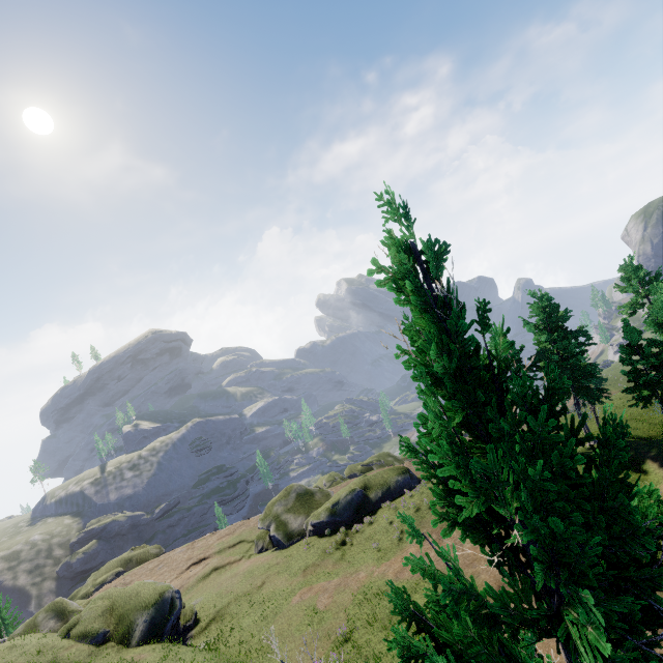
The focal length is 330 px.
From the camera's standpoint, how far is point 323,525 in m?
34.4

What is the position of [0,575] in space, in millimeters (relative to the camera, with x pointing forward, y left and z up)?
(72500, 72387, -53355)

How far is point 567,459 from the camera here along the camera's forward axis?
2.36 meters

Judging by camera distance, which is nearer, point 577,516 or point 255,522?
point 577,516

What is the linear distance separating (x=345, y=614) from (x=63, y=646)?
980 inches

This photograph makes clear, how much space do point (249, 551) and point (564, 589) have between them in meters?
54.7

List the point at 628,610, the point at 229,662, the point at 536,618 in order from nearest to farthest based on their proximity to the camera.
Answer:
the point at 628,610 → the point at 536,618 → the point at 229,662

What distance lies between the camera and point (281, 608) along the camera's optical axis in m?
25.8

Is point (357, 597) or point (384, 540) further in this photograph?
point (384, 540)

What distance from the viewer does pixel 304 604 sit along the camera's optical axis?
24922 millimetres

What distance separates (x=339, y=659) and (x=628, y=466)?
23.4 m

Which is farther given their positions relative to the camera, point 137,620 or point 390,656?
point 137,620

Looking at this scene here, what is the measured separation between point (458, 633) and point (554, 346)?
29.7m

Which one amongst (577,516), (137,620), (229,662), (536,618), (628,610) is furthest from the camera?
(137,620)

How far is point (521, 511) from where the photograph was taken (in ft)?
7.92

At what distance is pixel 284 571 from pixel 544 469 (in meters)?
37.0

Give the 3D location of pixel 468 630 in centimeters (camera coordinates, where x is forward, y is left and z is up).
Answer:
(320, -132, -288)

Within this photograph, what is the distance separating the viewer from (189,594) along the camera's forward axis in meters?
38.4

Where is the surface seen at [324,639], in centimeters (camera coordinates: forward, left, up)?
(2036, 41, -1893)

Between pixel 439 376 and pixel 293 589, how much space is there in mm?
32730

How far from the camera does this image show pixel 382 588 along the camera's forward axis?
22469 millimetres

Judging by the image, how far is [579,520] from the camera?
84.7 inches

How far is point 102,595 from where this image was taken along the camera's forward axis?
3228 cm
